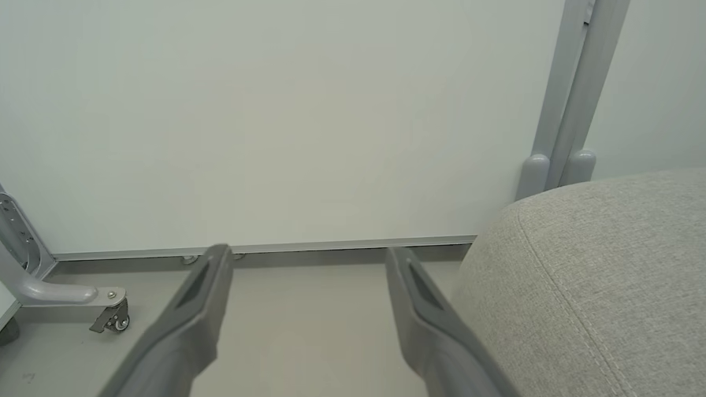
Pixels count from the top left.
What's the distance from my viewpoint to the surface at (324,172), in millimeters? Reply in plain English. The camera sees the surface at (324,172) at a depth of 648 mm.
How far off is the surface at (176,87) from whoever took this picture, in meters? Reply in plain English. From the viewpoint of this photo, the surface at (176,87) is 0.559 m away.
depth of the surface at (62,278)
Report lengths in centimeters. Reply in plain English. The camera is separated from the surface at (62,278) by 76.7 cm.
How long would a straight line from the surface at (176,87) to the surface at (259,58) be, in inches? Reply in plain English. The Euclidean distance from the surface at (176,87) to the surface at (259,58) measures 5.4 in.
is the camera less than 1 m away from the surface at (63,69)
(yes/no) yes
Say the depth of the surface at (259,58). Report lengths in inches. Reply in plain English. The range from the camera to the surface at (259,58) is 21.4 in.
